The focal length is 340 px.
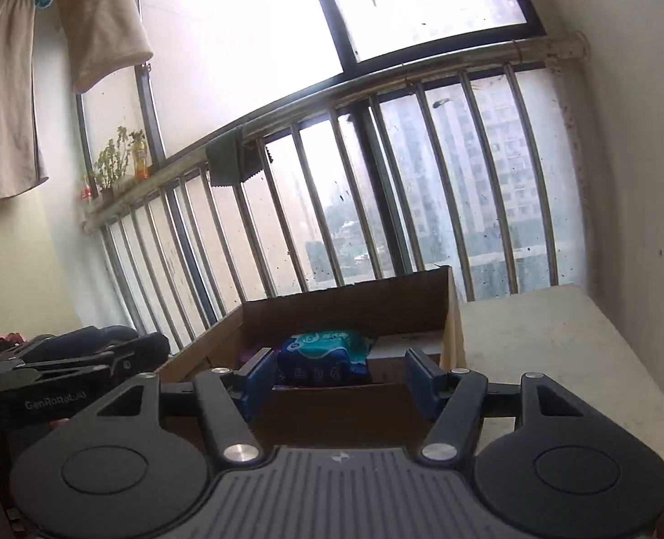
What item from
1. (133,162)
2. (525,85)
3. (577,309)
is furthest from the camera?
(133,162)

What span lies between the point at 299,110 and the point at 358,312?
2.281ft

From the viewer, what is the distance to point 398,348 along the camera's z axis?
1.383 ft

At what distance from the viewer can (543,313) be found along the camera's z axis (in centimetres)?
49.3

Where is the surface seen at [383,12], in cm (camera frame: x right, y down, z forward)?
(14.8, -77.8, 79.4)

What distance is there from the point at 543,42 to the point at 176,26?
53.38 inches

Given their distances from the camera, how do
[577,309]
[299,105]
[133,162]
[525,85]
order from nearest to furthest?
[577,309], [525,85], [299,105], [133,162]

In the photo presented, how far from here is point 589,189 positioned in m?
0.709

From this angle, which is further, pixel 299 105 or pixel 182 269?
pixel 182 269

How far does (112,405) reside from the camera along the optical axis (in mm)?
68

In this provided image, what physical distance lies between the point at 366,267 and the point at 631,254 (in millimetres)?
798

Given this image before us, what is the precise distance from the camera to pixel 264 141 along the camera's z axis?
1003mm

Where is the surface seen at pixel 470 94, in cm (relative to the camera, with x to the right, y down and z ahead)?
(35.2, -45.2, 73.2)

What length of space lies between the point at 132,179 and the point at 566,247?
1641mm

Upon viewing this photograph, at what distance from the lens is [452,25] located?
738mm

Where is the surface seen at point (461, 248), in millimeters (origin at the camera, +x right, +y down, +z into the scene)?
(358, -60, 891)

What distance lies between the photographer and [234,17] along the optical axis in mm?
955

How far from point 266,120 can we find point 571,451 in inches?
41.65

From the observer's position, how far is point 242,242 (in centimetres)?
117.0

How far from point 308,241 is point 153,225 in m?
0.725

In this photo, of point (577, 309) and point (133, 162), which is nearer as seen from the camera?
point (577, 309)

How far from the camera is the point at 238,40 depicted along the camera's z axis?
0.986m

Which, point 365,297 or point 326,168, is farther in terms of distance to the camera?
point 326,168
